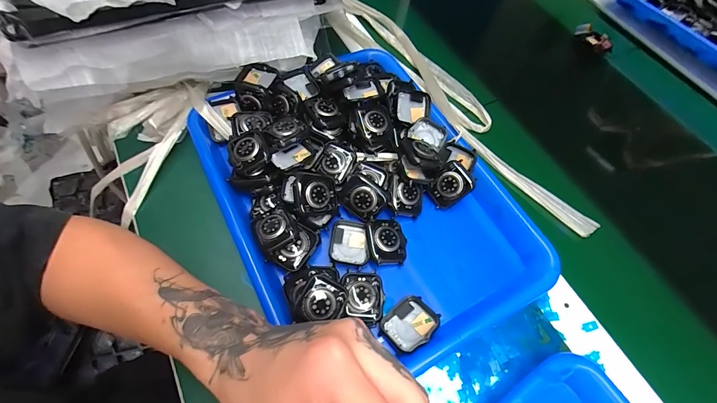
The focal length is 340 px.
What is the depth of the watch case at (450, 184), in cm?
34.0
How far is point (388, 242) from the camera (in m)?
0.310
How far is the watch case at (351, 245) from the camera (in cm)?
32.0
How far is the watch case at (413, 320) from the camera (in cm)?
28.6
